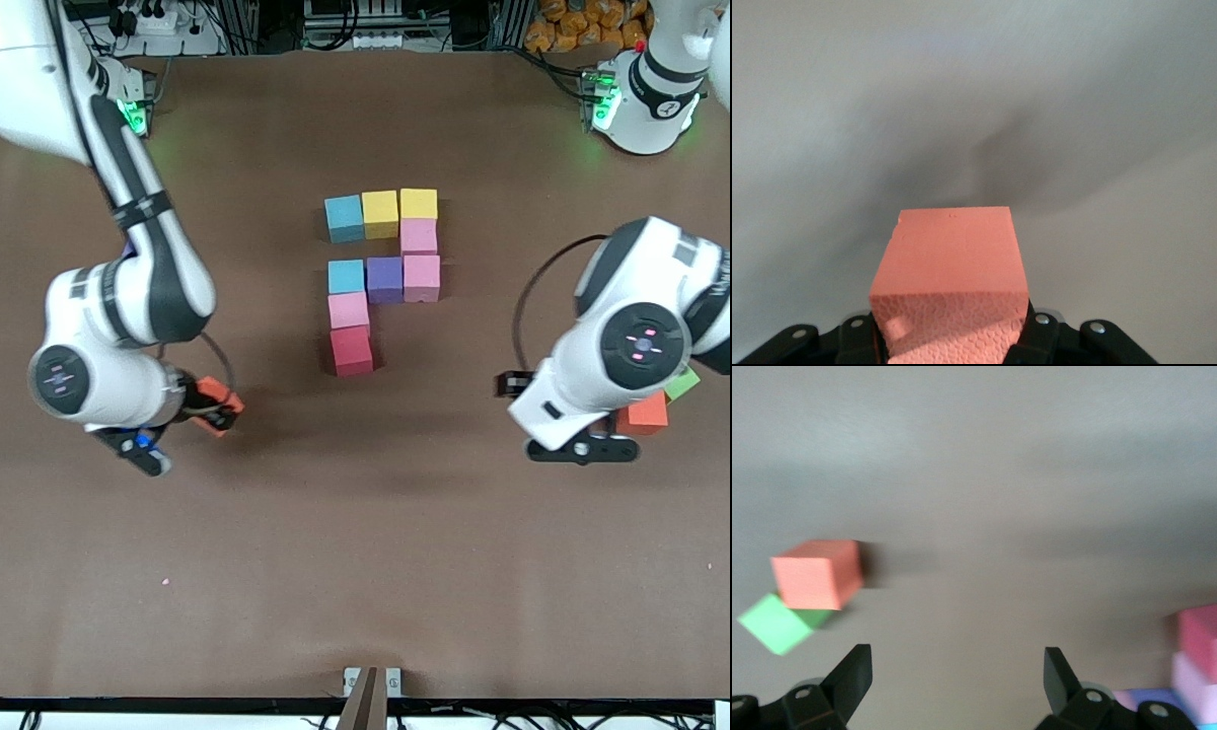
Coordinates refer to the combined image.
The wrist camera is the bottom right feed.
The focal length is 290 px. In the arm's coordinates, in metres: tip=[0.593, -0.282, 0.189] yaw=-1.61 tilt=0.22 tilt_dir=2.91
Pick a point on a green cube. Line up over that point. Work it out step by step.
Green cube: pixel (774, 625)
Spot straight below the gripper: (975, 553)
Offset right in the picture ≈ -0.226 m
Offset up in the picture ≈ -0.066 m
Picture right, in the arm's axes = (cos(yaw), sin(yaw)) = (cos(-1.61), sin(-1.61)) = (-0.039, -0.999)
Picture up, in the arm's axes = (-sin(yaw), cos(yaw)) = (0.999, -0.039)
Move = offset right * picture right + offset up * picture up = -0.226 * (-0.039, -0.999) + (-0.066) * (0.999, -0.039) = (-0.057, 0.228) m
Target = tip + move = (0.593, -0.282) + (-0.057, 0.228) = (0.536, -0.054) m
Distance to move = sqrt((-0.057)^2 + 0.228^2) = 0.235 m
Lined up before moving (within 0.02 m)? 0.235 >= 0.02, so no
